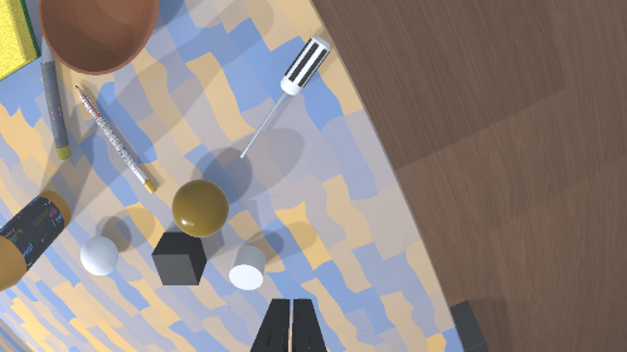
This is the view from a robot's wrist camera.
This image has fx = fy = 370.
Of the pencil seen at 116,141 and the spot at pixel 500,218, nearest the camera position is the pencil seen at 116,141.
Of the cap seen at 248,268 and the bowl seen at 98,5, the lower depth value goes to the bowl.
The straight-line distance between the pencil seen at 116,141 and the marker seen at 54,102 is 7 cm.
The camera is separated from the screwdriver seen at 297,77 by 27 cm.
Depth-wise, the spot at pixel 324,326 exceeds the ball seen at 200,208 by 13 cm.
Seen from the camera, the spot at pixel 38,340 lies at a depth of 46 cm.
The marker seen at 54,102 sits 28 cm from the camera.
The cube seen at 179,259 lies at roughly 32 cm from the camera.
